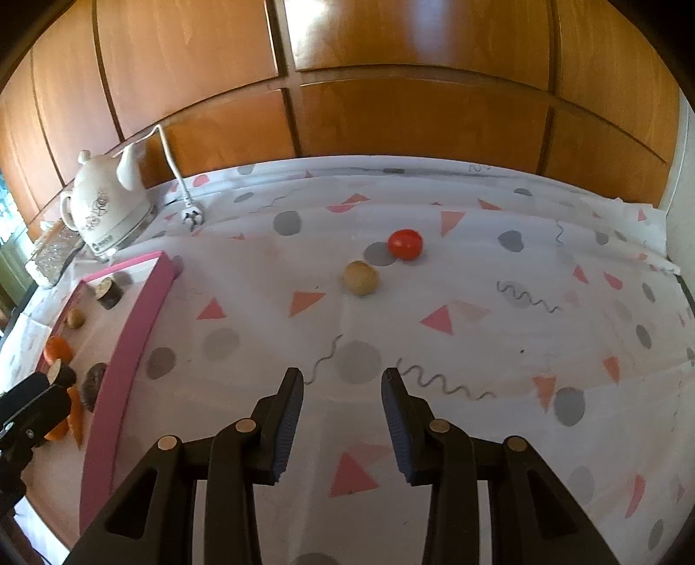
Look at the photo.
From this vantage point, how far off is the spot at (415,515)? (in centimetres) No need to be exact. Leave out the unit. 10
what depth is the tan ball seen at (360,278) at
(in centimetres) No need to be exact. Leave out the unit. 20
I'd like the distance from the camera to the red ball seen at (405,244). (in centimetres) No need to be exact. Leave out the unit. 22
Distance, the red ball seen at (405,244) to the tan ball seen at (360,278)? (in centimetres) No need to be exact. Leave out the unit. 6
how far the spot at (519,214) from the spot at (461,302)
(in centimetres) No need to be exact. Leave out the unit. 13
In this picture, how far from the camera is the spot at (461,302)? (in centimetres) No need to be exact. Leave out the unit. 20
